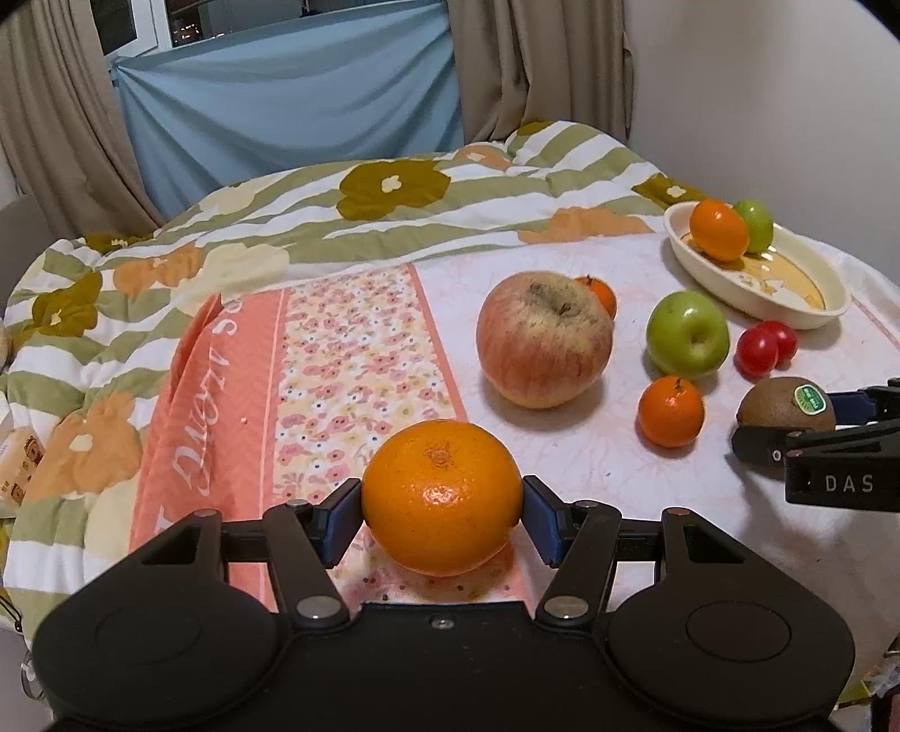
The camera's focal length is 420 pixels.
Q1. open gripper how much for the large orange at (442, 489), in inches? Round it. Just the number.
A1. 2

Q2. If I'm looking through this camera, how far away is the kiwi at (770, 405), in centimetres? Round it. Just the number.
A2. 17

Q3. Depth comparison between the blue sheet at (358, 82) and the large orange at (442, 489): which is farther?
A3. blue sheet

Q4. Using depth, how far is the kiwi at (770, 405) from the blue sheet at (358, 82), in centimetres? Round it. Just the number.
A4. 149

